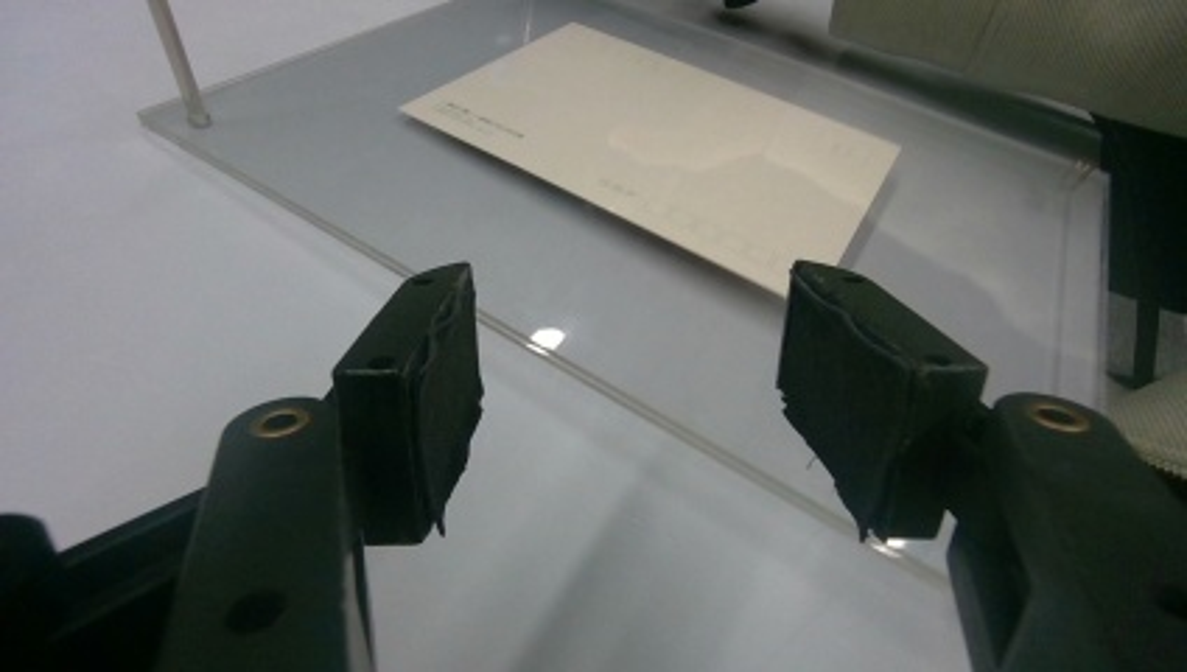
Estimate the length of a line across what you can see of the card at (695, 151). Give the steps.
Physical size ≈ 18.7 cm
Opposite edges: (503, 58), (858, 230)
Apparent size = √((858 − 503)² + (230 − 58)²) = 394 px
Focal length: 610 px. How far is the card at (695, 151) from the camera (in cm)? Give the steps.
Depth = focal length × physical size / apparent size = 610 × 18.7 / 394 = 29.0 cm
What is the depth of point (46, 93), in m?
0.23
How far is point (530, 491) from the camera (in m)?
0.15
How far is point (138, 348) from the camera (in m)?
0.17
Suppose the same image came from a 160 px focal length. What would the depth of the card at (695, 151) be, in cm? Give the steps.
Depth = focal length × physical size / apparent size = 160 × 18.7 / 394 = 7.6 cm
